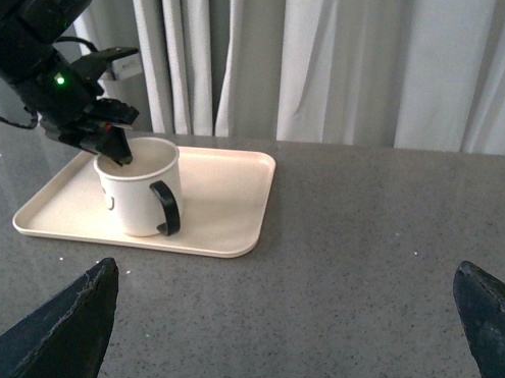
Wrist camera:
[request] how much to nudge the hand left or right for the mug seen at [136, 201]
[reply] 5 inches to the left
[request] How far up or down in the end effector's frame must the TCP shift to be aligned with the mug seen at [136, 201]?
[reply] 7 inches down
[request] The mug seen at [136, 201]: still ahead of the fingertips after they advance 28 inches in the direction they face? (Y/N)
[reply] N
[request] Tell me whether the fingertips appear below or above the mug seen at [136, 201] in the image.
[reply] below
